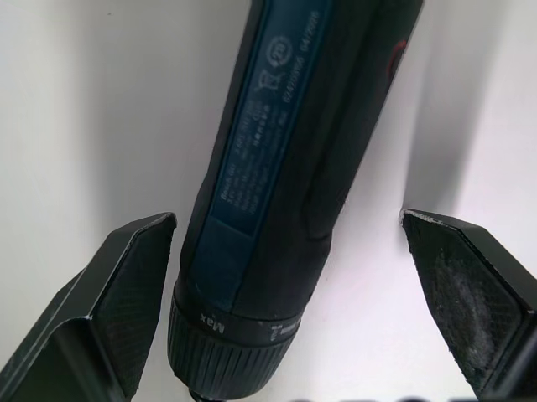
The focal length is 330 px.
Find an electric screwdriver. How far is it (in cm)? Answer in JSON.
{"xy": [317, 60], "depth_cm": 6.3}
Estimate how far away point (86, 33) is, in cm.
9.8
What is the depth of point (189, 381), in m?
0.089
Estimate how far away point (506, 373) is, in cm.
6.0
